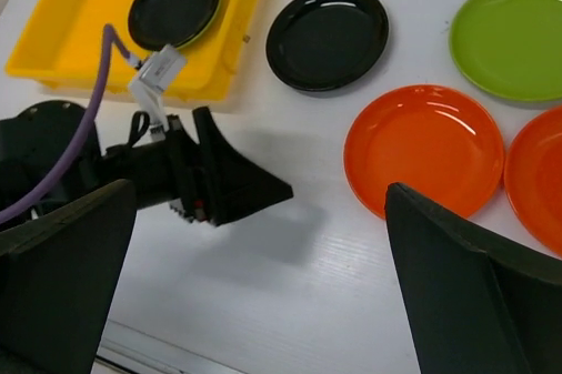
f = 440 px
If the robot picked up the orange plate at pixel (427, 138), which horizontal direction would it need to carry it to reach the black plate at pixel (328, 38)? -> left
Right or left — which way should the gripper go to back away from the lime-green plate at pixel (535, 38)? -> left
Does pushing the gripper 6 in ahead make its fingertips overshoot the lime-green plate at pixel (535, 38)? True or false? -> false
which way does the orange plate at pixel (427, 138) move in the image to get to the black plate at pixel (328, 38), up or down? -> up
